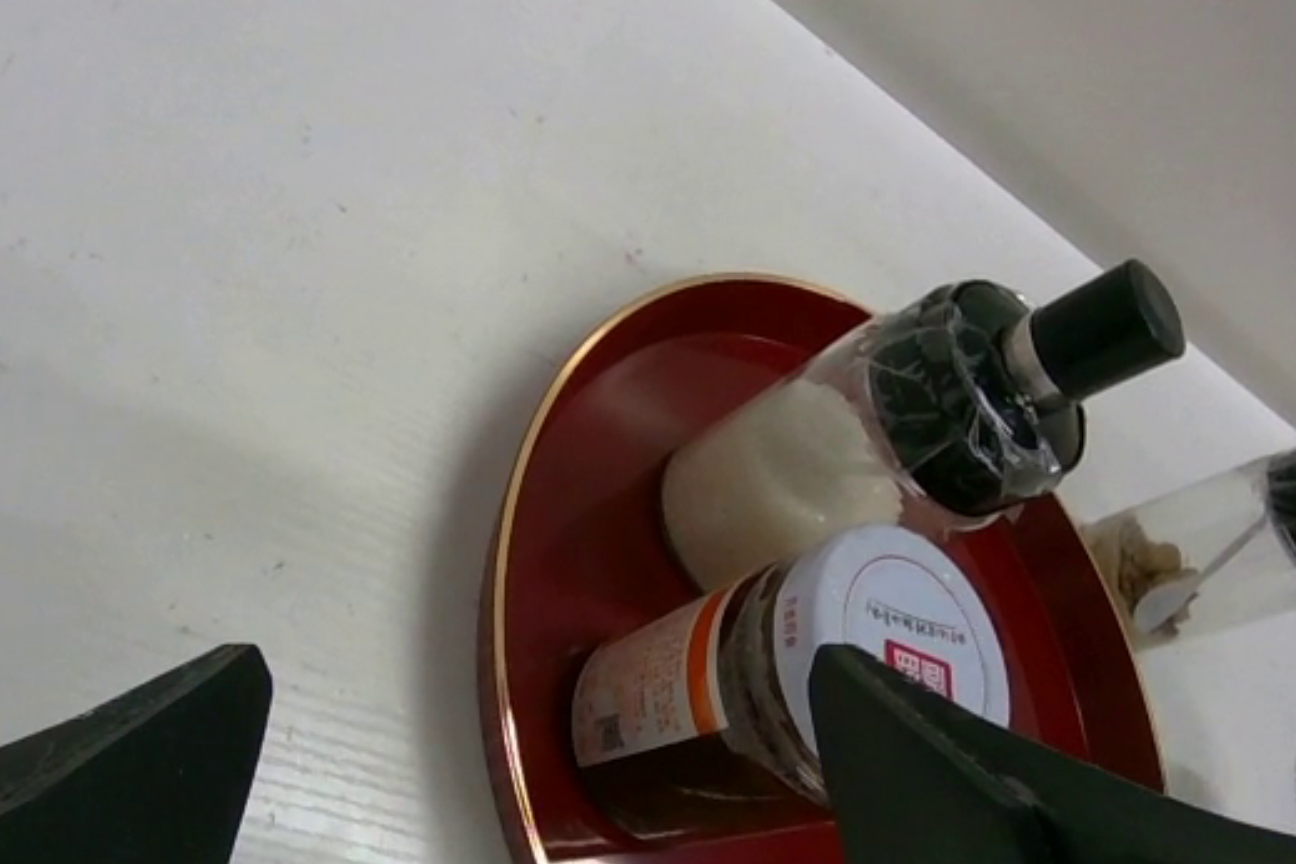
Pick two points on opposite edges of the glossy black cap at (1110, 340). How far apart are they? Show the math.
Real size ≈ 2.4 cm
Edges: (1082, 284), (1129, 378)
Size in pixels = √((1129 - 1082)² + (378 - 284)²) = 105 px
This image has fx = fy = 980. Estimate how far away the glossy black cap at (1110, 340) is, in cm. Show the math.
Distance from the camera = focal length × real size / size in pixels = 980 × 2.4 / 105 = 22.4 cm
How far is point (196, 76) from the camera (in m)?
0.275
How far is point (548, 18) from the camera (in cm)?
37.1
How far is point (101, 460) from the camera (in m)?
0.226
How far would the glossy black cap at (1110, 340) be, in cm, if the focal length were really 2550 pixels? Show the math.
Distance from the camera = focal length × real size / size in pixels = 2550 × 2.4 / 105 = 58.3 cm
